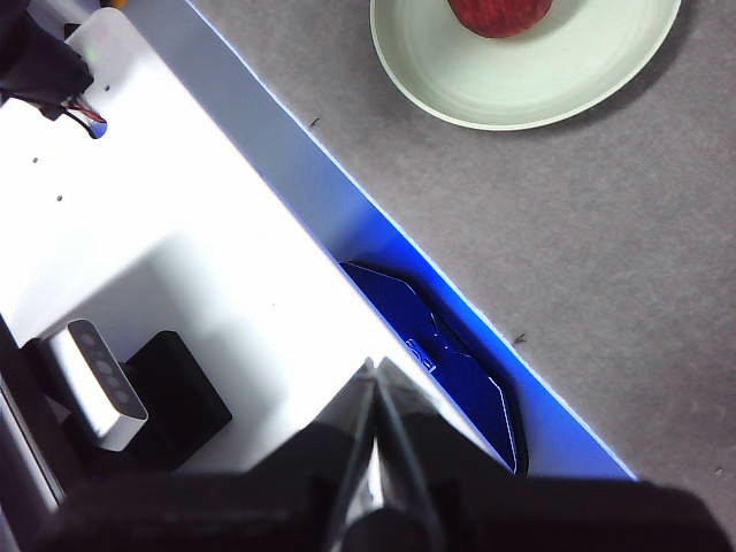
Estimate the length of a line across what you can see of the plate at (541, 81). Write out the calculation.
Physical size ≈ 16.8 cm
Edges: (382, 66), (644, 66)
Size in the image = 644 − 382 = 262 px
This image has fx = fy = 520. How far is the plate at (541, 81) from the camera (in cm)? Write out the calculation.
Distance = focal length × physical size ÷ size in the image = 520 × 16.8 ÷ 262 = 33.3 cm
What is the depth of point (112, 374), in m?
0.270
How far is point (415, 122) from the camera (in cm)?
37.0
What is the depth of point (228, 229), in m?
0.394
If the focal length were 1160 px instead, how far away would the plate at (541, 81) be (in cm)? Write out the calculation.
Distance = focal length × physical size ÷ size in the image = 1160 × 16.8 ÷ 262 = 74.4 cm
